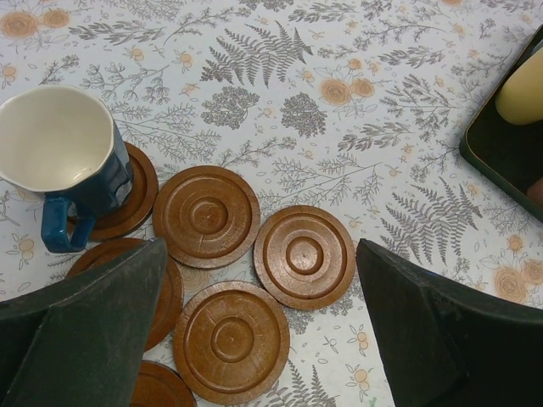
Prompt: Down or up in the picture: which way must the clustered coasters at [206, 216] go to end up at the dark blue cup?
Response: Up

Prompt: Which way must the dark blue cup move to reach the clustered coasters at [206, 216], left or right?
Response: Right

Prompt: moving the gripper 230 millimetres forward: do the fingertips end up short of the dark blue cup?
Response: No

